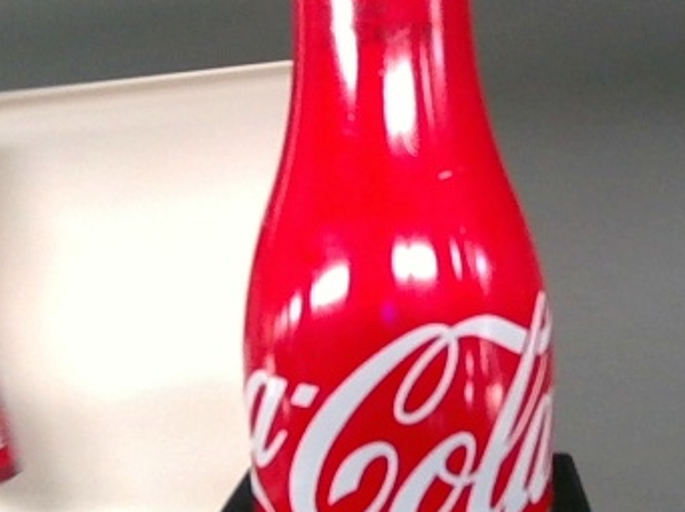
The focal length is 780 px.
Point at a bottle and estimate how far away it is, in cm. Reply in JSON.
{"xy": [396, 336], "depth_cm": 10.1}
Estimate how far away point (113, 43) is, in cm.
45.5
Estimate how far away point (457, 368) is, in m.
0.104
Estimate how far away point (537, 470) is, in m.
0.116
